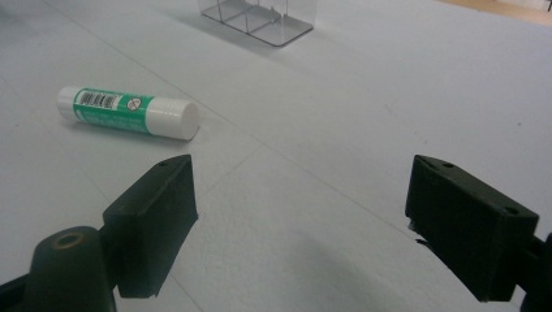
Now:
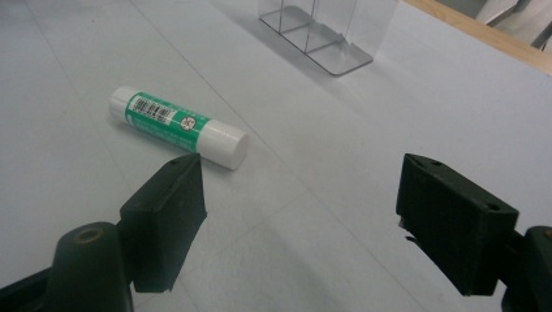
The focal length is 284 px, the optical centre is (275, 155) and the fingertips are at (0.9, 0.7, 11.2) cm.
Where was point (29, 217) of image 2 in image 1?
out of view
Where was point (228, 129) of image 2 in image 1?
[172, 101]
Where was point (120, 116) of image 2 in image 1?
[70, 114]
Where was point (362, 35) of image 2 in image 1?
[298, 8]
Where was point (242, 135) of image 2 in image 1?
[187, 104]
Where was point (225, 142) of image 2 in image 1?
[171, 113]
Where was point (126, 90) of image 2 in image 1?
[71, 88]
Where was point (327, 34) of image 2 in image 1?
[266, 14]
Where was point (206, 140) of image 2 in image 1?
[154, 115]
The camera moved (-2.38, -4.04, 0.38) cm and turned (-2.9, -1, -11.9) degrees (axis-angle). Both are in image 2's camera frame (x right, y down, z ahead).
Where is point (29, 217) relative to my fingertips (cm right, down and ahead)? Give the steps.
In image 1: out of view, so can't triangulate
Depth by eye ≈ 15.8 cm
Right of the camera = (x - centre x) * depth / focal length = (29 - 275) * 15.8 / 284 = -13.7 cm
Down from the camera = (y - centre y) * depth / focal length = (217 - 155) * 15.8 / 284 = 3.4 cm
Offset = (right, down, depth) - fingertips = (-13.7, 3.4, 15.8) - (0.9, 0.7, 11.2) = (-14.6, 2.7, 4.6) cm
Would the fingertips close on that exact spot? no
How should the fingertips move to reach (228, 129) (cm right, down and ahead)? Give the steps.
In image 1: (172, 101)
Lens distortion: small
Corrected for the turn = (172, 101) rotated by (2.9, 1, 11.9) degrees = (191, 67)
Parallax in y = 67 - 129 = -62 px
Pixels from centre = 67 - 155 = -88 px
Depth = (focal length * move down - pixels from centre * move ahead) / parallax = (284 * (-4.04) - (-88) * 0.38) / (-62) = (-1147.36 - (-33.44)) / (-62) = -1113.92 / (-62) = 18.0 cm
Right of the camera = (x - centre x) * depth / focal length = (228 - 275) * 18.0 / 284 = -3.0 cm
Down from the camera = (y - centre y) * depth / focal length = (129 - 155) * 18.0 / 284 = -1.6 cm
Offset = (right, down, depth) - fingertips = (-3.0, -1.6, 18.0) - (0.9, 0.7, 11.2) = (-3.9, -2.3, 6.8) cm
Would the fingertips close on that exact spot? no
